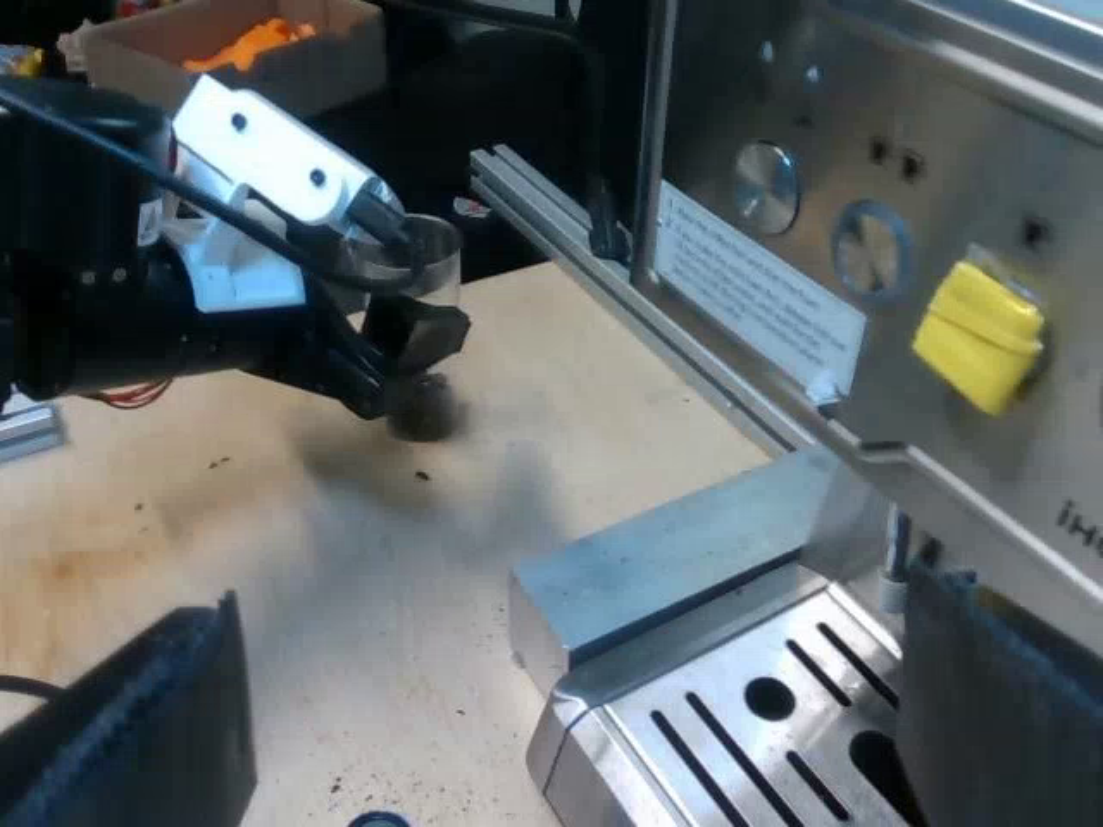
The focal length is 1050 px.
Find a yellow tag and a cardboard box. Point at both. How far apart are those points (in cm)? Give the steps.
Yellow tag: at (979, 336), depth ≈ 17.5 cm
Cardboard box: at (147, 62), depth ≈ 93.6 cm
Difference in the image plane ≈ 53.6 cm
Depth difference = 93.6 - 17.5 = 76.1 cm
Total distance = √(difference in the image plane² + depth difference²) = √(53.6² + 76.1²) = 93.1 cm
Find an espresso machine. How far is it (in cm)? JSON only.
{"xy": [828, 207], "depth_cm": 20.2}
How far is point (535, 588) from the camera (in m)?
0.425
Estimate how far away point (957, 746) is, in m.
0.095
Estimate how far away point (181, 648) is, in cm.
8.7
